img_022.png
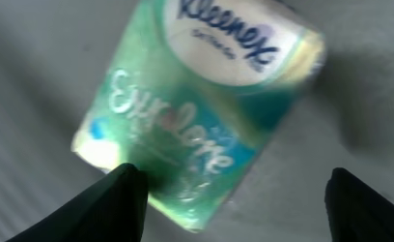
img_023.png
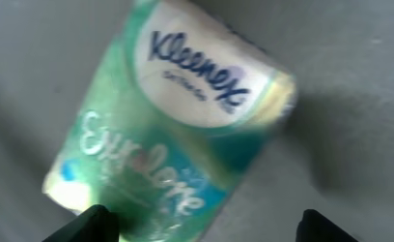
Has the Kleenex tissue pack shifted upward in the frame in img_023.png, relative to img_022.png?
No.
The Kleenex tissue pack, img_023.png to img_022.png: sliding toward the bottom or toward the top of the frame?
Toward the top.
